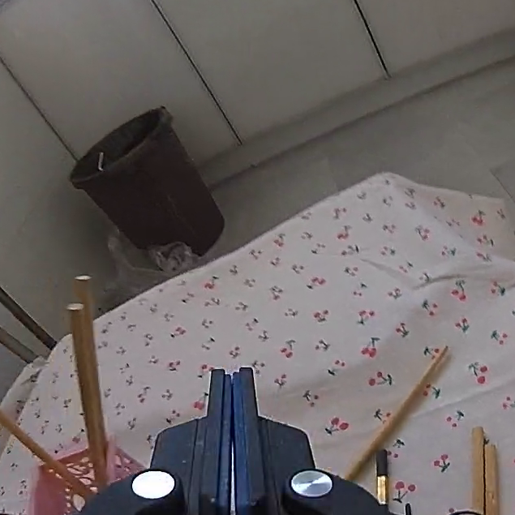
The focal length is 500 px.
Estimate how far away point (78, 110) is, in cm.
117.3
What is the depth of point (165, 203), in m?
1.03
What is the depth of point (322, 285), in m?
0.46
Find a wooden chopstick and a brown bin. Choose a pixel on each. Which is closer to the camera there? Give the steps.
Wooden chopstick: at (401, 414), depth ≈ 32.6 cm
Brown bin: at (139, 172), depth ≈ 96.9 cm
Comparison: 32.6 < 96.9
Answer: wooden chopstick
